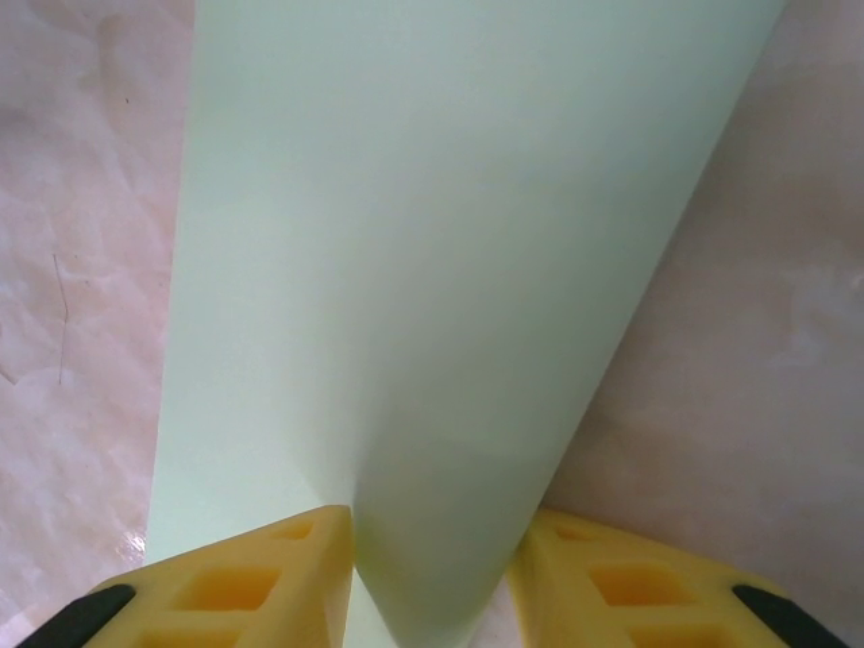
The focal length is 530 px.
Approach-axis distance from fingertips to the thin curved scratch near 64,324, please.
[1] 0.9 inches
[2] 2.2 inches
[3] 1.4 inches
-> [2]
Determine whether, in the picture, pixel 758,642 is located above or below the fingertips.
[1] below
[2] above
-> [1]
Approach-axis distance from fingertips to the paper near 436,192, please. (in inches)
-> 0.5 inches
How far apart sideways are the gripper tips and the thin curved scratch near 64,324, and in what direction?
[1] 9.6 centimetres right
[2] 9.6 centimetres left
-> [2]
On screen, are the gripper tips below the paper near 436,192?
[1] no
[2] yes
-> [2]
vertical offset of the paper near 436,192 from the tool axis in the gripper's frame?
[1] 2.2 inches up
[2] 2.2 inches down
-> [1]
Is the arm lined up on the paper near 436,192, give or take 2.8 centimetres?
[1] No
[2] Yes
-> [1]
